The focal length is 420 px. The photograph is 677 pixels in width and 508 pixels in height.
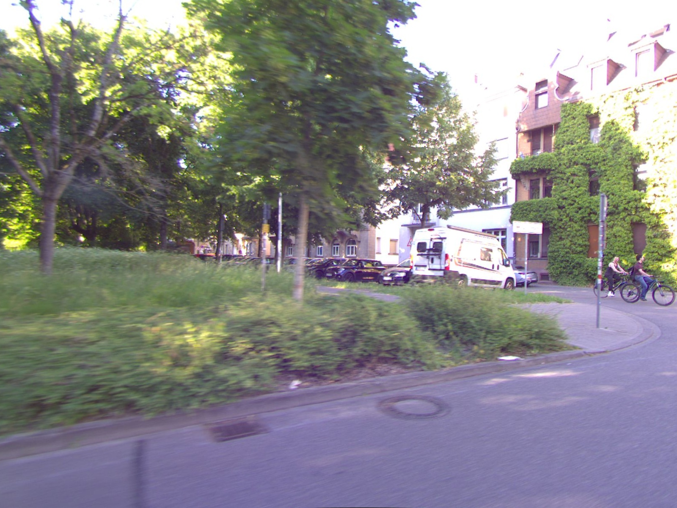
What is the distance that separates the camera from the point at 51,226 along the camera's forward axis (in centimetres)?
1253

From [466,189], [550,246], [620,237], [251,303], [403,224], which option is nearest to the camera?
[251,303]

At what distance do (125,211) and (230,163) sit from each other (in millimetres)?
18296

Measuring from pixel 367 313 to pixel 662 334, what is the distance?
7034 millimetres

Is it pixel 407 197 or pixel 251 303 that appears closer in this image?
pixel 251 303

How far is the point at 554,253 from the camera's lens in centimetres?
2673

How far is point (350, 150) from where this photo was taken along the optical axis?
223 inches

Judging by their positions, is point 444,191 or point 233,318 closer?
point 233,318

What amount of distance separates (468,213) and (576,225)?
9.11 meters

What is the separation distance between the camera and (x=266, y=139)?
459 cm

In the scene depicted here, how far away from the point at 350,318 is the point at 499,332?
248 cm

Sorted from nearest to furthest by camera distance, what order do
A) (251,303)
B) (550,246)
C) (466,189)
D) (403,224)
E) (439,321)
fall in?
1. (251,303)
2. (439,321)
3. (466,189)
4. (550,246)
5. (403,224)

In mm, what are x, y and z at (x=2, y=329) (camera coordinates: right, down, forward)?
(-3399, 740, 4450)

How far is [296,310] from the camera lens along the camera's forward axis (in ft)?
17.1

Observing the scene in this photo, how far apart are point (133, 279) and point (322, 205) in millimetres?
7161

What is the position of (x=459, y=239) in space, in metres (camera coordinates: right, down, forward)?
(4.76, -0.55, 16.08)

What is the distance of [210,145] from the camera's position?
6521 millimetres

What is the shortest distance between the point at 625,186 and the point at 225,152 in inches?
1001

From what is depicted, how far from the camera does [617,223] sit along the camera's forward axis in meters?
23.8

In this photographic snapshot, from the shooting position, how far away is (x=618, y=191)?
2362 cm

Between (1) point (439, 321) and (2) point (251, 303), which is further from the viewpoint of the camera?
(1) point (439, 321)

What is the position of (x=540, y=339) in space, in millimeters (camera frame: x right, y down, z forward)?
(3311, 1348, 6606)

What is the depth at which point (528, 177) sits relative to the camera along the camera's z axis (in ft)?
95.8
